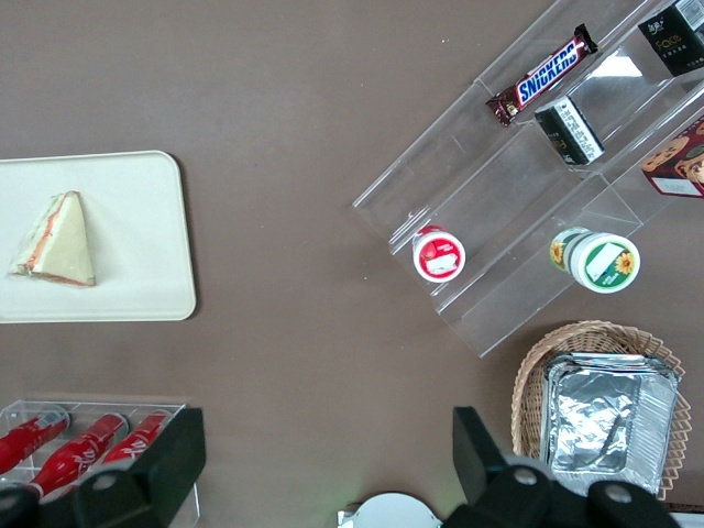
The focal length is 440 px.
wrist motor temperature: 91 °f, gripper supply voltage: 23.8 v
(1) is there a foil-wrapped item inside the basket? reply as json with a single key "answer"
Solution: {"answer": "yes"}
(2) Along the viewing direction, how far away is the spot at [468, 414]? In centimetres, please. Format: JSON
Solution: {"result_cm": 13}
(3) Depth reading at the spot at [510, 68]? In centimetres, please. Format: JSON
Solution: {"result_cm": 54}
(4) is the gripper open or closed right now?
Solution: open
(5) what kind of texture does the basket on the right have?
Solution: woven wicker
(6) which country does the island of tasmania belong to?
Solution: tasmania belongs to australia.
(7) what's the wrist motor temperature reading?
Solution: the wrist motor temperature is 91 °f.
